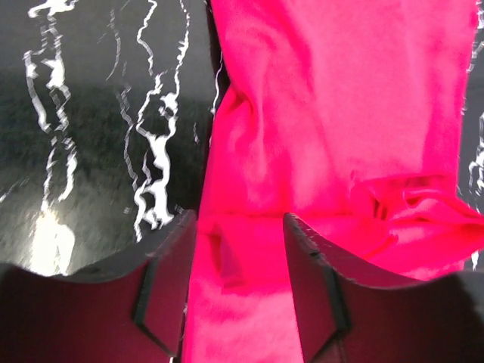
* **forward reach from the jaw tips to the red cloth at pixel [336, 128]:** 9 cm
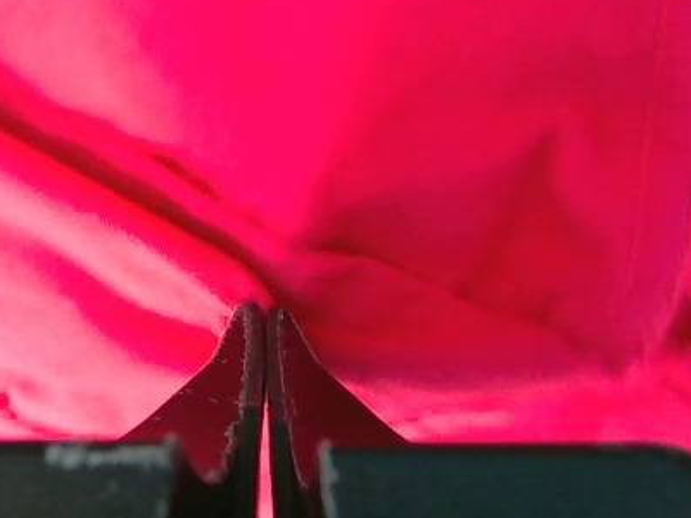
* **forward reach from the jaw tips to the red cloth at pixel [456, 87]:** 2 cm
